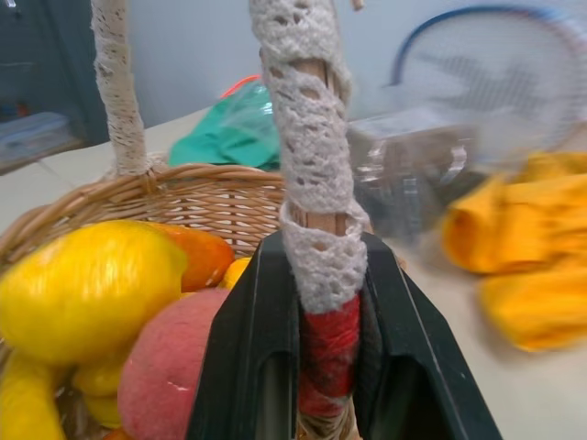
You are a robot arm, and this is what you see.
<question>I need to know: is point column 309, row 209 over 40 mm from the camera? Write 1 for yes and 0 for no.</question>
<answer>1</answer>
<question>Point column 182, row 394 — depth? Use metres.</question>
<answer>0.129 m.</answer>
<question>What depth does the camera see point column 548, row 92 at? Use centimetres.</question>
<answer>42.5 cm.</answer>
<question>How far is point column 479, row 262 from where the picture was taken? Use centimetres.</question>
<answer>28.5 cm.</answer>
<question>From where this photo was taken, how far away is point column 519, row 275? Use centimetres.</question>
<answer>27.0 cm.</answer>
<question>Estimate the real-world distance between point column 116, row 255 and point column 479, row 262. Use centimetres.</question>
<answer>26.0 cm.</answer>
